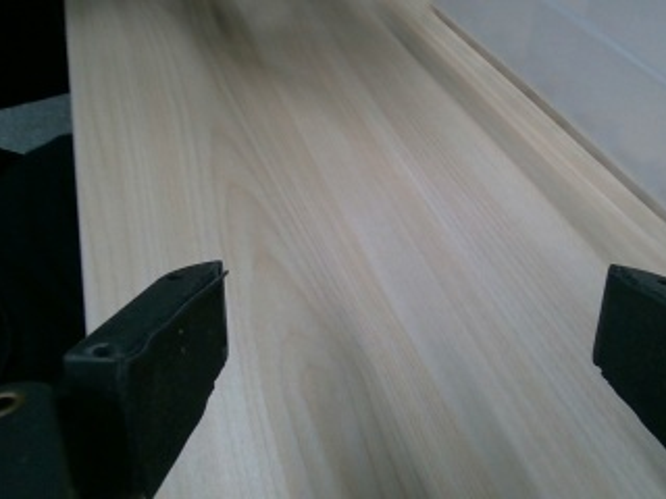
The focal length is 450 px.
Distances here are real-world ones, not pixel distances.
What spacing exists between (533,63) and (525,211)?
0.069 metres

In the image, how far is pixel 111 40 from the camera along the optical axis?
304mm

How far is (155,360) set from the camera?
0.068 metres

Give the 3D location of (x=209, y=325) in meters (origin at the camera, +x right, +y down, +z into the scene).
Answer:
(-0.023, 0.014, 0.085)

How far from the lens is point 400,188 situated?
0.191m

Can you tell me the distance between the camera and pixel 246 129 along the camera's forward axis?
0.229 m

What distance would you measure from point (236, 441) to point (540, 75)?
0.188 metres

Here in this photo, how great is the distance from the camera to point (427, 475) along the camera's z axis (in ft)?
0.418

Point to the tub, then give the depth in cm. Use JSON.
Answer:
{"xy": [652, 102], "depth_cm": 13.7}

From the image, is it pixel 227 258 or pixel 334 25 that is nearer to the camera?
pixel 227 258

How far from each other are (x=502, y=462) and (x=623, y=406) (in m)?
0.041

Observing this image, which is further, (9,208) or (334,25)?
(9,208)

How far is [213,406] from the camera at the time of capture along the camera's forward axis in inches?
5.89

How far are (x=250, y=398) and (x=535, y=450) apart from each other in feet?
0.291

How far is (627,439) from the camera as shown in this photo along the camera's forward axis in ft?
0.405

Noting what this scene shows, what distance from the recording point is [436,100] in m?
0.220

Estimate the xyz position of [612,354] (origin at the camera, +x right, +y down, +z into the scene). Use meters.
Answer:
(0.056, 0.021, 0.086)

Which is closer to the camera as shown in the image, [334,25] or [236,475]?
[236,475]
